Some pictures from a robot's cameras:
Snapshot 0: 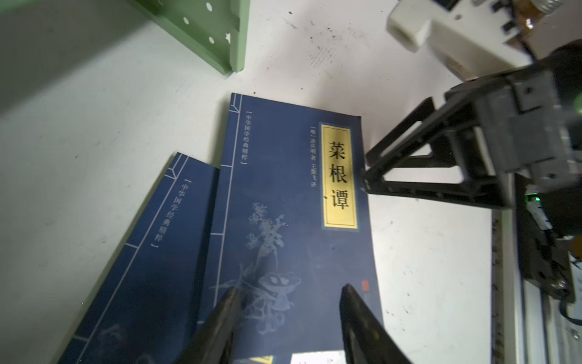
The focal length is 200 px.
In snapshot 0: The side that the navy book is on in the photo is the left.
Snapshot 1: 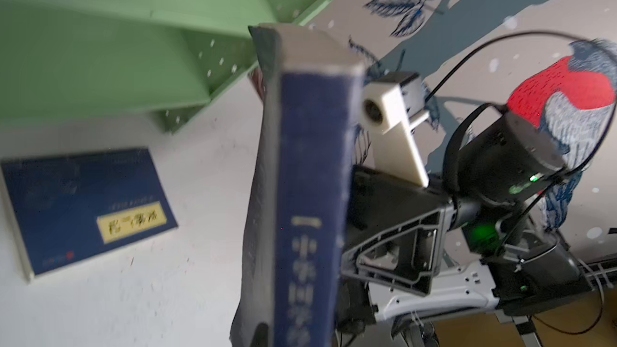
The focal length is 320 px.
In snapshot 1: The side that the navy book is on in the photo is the left.
